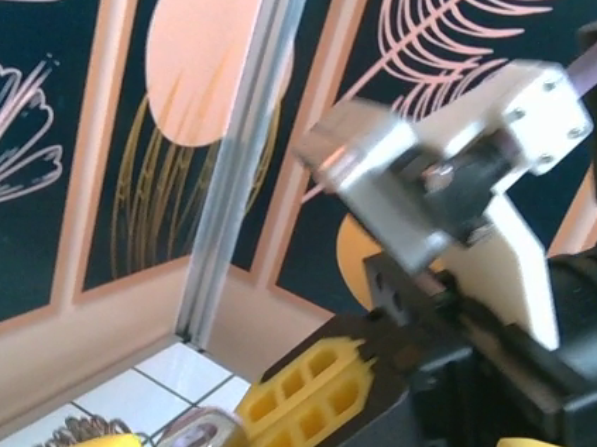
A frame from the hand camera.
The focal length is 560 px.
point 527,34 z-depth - 61.4 centimetres.
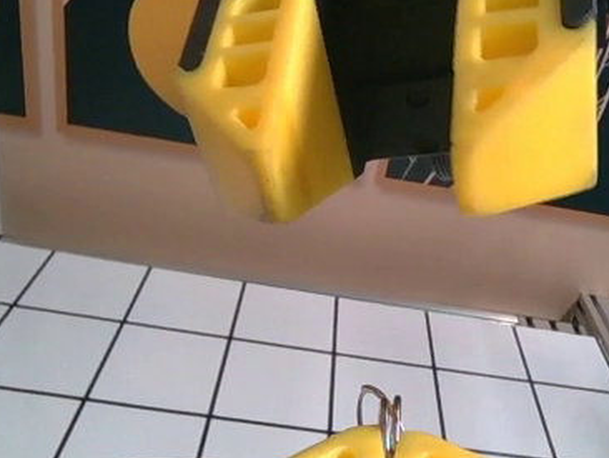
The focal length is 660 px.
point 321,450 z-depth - 8.4 centimetres.
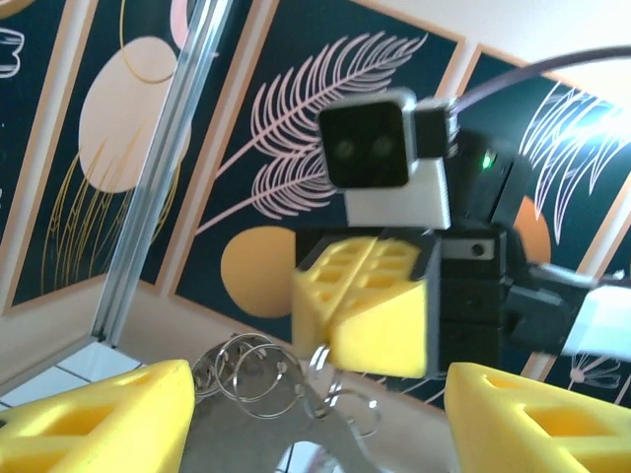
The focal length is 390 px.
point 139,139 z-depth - 64.6 centimetres.
